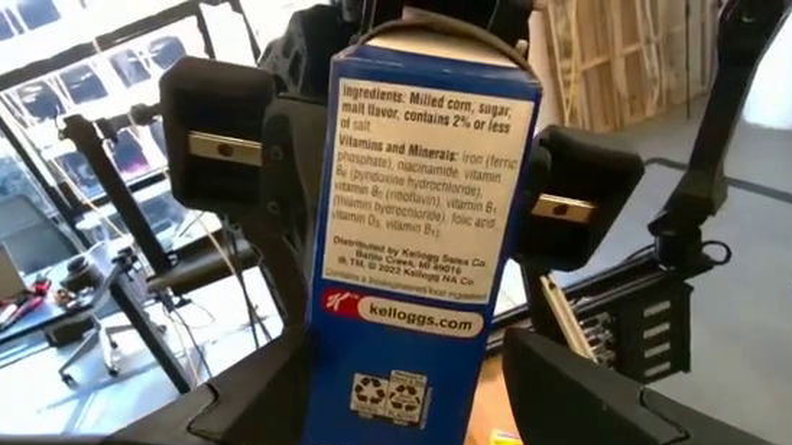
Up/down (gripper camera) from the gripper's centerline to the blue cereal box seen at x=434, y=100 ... up
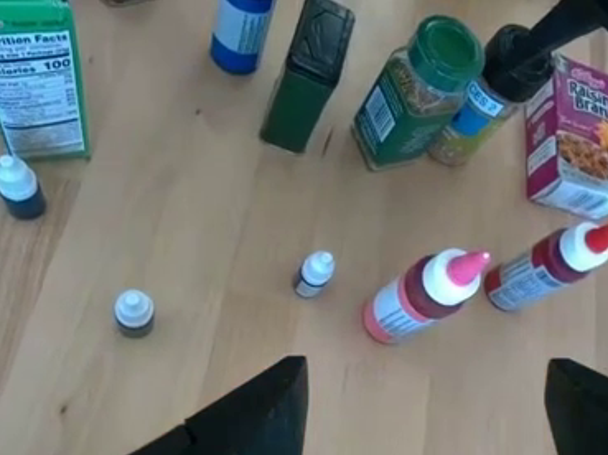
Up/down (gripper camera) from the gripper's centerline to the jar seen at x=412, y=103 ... up
